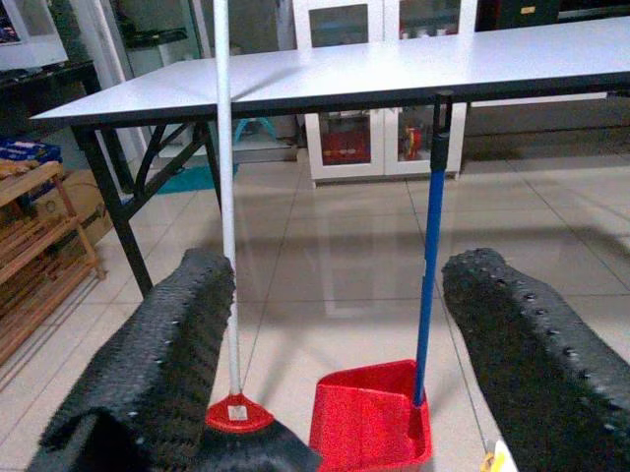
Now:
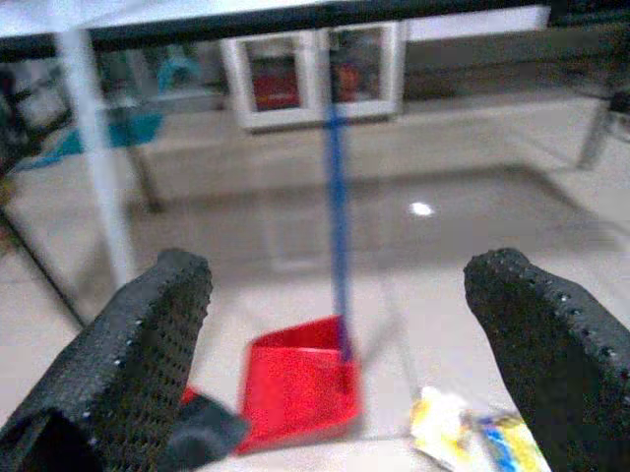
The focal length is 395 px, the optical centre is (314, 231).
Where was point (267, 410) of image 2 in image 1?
[336, 447]
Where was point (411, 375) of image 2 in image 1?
[481, 428]
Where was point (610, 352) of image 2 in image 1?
on the gripper
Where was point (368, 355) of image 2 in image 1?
[436, 403]
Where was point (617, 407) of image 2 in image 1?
on the gripper
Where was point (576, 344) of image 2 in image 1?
on the gripper
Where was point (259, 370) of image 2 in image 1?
[329, 407]
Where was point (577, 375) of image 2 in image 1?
on the gripper
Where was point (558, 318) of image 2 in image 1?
on the gripper
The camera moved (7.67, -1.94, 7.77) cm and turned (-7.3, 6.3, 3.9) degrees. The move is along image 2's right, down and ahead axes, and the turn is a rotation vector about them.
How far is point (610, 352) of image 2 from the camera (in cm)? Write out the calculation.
In image 1: it moves with the camera, so can't triangulate
Depth ≈ 5.9 cm
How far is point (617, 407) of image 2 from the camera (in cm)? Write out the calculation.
In image 1: it moves with the camera, so can't triangulate
Depth ≈ 5.6 cm
